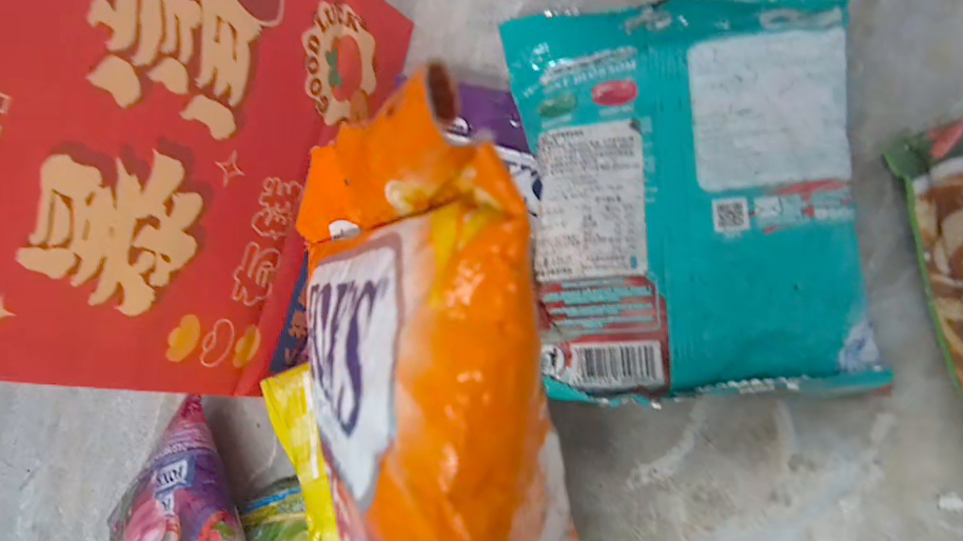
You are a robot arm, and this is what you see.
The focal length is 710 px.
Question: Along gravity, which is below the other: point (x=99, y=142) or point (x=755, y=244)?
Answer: point (x=755, y=244)

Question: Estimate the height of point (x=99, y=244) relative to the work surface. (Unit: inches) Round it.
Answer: 6

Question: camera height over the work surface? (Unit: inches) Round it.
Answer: 12

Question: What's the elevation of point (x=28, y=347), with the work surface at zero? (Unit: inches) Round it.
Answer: 7

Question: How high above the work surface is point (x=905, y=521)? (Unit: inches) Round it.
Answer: 0

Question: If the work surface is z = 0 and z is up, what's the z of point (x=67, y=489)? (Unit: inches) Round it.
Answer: 0

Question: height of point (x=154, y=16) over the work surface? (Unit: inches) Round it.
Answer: 6

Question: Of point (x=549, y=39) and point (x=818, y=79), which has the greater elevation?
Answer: point (x=549, y=39)

